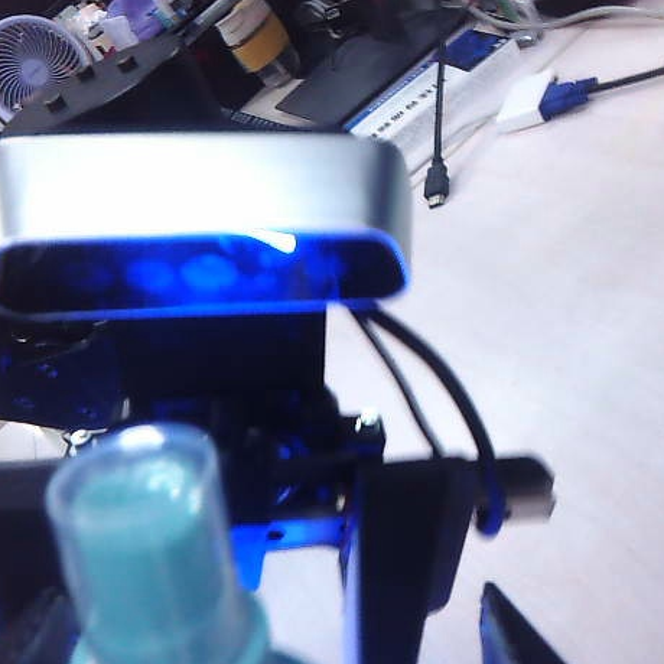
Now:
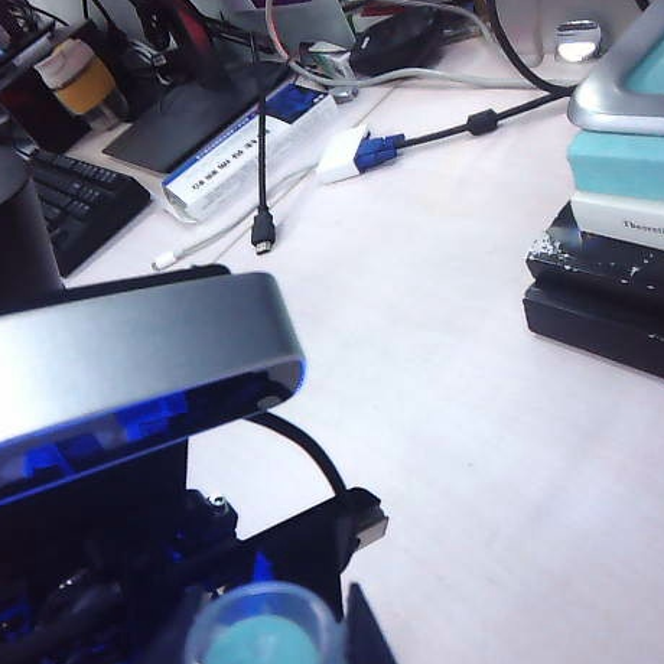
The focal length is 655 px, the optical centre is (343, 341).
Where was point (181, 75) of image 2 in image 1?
[352, 28]
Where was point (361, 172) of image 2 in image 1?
[547, 120]
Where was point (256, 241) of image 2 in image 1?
[429, 194]
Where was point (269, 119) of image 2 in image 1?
[446, 67]
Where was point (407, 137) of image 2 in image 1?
[601, 81]
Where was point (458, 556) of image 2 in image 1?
[652, 530]
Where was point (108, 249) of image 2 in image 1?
hidden
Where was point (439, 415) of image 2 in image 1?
[632, 380]
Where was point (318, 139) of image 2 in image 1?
[498, 86]
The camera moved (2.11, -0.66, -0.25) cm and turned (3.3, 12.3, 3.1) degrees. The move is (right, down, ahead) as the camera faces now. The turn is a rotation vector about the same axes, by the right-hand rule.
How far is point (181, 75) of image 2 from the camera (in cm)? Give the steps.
Match in image 1: (352, 28)
Lens distortion: small
Corrected for the turn = (352, 28) rotated by (-3.3, -12.3, -3.1) degrees = (195, 71)
Shift in x = 195 − 181 = 14 px
Pixels from centre = 195 − 343 = -148 px
Depth = (focal length × move right − pixels from centre × move ahead) / shift = (655 × 2.11 − (-148) × (-0.25)) / 14 = (1382.05 − 37) / 14 = 1345.05 / 14 = 96.1 cm
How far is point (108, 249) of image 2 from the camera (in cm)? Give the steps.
Match in image 1: hidden, so can't triangulate
Depth ≈ 72.3 cm
